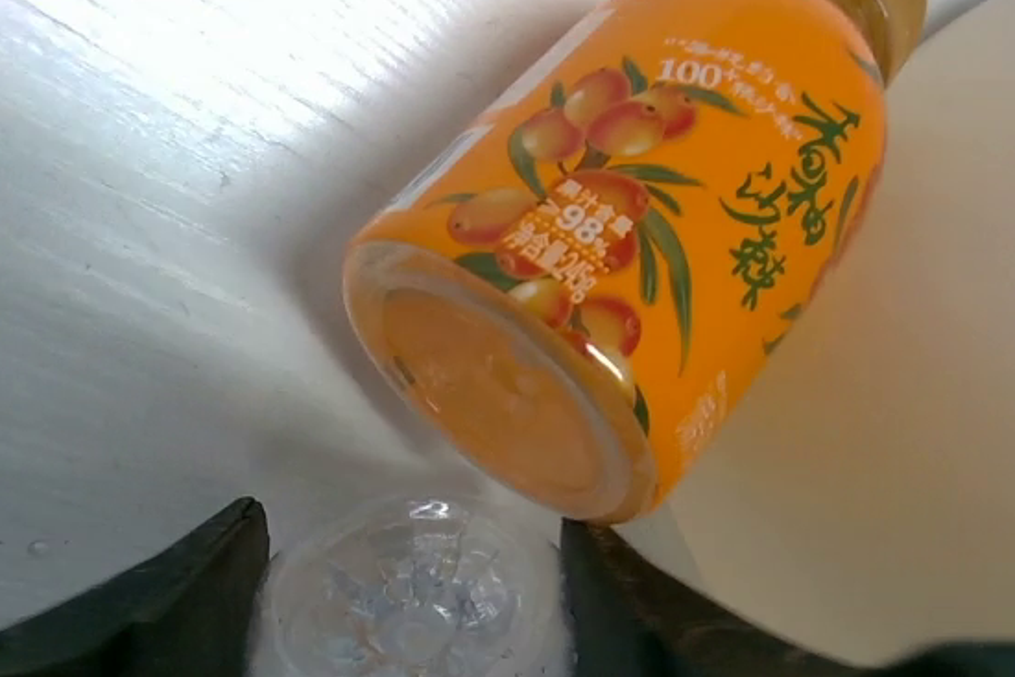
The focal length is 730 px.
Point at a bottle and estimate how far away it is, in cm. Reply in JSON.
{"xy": [580, 286], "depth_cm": 8.7}
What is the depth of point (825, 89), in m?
0.103
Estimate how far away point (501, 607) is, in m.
0.137
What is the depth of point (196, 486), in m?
0.149
